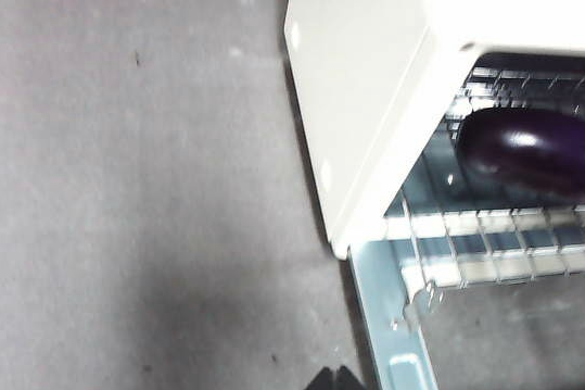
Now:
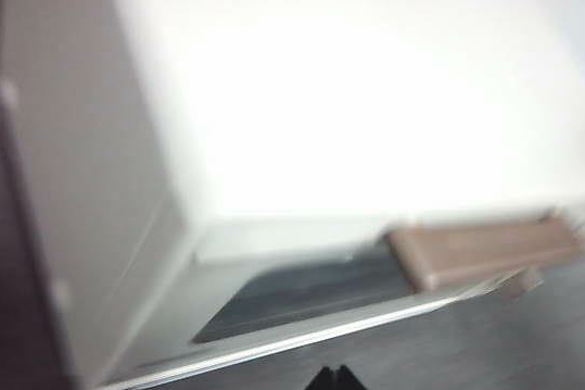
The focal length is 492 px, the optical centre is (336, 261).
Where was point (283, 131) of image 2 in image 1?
out of view
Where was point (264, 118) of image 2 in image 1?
out of view
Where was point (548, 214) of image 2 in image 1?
out of view
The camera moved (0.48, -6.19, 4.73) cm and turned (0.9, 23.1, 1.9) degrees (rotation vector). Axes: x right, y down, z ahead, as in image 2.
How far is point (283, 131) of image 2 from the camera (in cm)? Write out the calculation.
Same point in image 1: out of view, so can't triangulate
Depth ≈ 14.9 cm
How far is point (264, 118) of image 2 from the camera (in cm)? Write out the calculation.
Same point in image 1: out of view, so can't triangulate
Depth ≈ 14.7 cm
